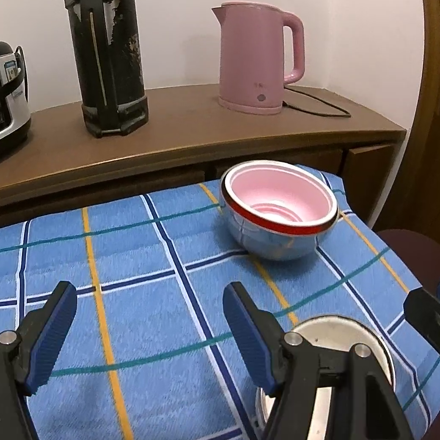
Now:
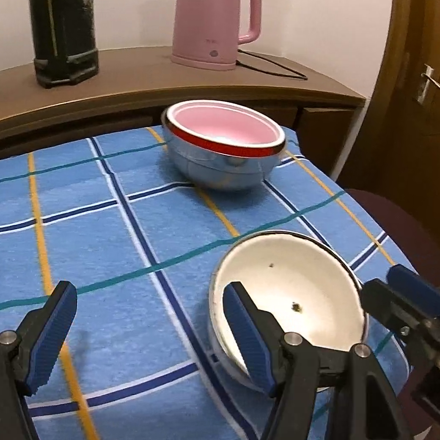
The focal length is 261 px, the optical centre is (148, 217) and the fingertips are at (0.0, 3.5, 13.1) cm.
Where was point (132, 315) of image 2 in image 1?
[187, 386]
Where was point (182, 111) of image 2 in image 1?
[237, 177]
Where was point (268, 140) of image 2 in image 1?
[321, 212]
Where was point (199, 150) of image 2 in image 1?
[255, 226]
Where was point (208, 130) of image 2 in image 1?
[263, 195]
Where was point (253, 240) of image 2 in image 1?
[305, 324]
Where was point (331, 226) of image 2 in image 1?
[373, 289]
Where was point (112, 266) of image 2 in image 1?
[170, 339]
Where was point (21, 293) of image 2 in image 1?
[83, 362]
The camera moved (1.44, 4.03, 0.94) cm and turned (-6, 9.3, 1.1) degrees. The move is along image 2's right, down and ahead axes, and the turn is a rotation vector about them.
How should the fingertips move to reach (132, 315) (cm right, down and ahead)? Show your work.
In image 1: (187, 386)
Lens distortion: too large to triangulate
Depth ≈ 16.4 cm
Right of the camera ≈ -1.0 cm
Down from the camera ≈ 6.5 cm
Offset = (right, down, depth) − fingertips = (-1.0, 6.5, 16.4) − (0.0, 3.5, 13.1) = (-1.0, 3.0, 3.3) cm
If I closed now, would that point be between the fingertips? no
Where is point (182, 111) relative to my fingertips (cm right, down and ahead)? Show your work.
In image 1: (237, 177)
Lens distortion: too large to triangulate
Depth ≈ 25.9 cm
Right of the camera ≈ 3.6 cm
Down from the camera ≈ -11.2 cm
Offset = (right, down, depth) − fingertips = (3.6, -11.2, 25.9) − (0.0, 3.5, 13.1) = (3.6, -14.7, 12.8) cm
If I closed now, would that point be between the fingertips? no
